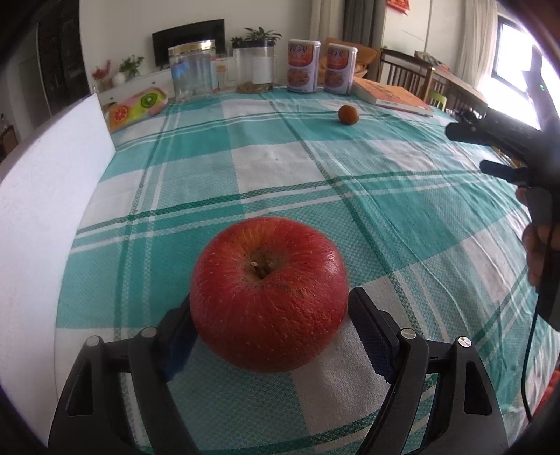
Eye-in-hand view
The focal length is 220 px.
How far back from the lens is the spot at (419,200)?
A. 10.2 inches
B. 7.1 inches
B. 7.1 inches

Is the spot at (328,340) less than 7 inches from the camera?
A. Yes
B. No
A. Yes

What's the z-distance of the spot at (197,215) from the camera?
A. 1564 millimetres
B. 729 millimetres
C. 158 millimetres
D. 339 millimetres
C. 158 millimetres

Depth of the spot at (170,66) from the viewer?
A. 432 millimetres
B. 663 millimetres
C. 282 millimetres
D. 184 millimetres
C. 282 millimetres

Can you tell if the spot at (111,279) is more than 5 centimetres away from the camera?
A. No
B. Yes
B. Yes

